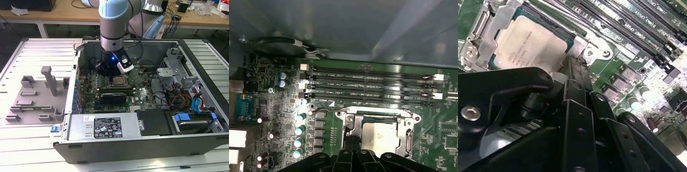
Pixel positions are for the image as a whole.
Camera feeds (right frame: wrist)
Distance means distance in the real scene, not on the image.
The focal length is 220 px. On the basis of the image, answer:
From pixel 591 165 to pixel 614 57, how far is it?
0.108 m

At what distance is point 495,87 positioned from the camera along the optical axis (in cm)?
8.5

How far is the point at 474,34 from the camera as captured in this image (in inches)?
5.72

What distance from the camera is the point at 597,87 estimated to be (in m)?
0.177

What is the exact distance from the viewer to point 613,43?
15.8 centimetres

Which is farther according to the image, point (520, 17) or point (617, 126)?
point (520, 17)

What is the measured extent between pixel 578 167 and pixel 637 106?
123mm

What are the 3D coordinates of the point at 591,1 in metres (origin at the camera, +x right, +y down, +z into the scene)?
(0.012, -0.055, 0.141)

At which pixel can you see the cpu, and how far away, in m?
(530, 47), 0.149 m

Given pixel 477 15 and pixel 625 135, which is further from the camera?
pixel 477 15

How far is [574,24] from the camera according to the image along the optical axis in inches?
5.83

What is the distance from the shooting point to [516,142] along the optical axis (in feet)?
0.243

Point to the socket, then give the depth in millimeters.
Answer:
(491,18), 140 millimeters

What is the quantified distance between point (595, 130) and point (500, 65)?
8.8 cm

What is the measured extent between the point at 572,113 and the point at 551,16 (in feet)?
0.258

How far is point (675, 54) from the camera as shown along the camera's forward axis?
14.9 centimetres

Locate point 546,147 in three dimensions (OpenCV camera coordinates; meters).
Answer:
(-0.009, 0.022, 0.077)

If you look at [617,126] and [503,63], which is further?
[503,63]

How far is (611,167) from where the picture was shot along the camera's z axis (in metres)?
0.084
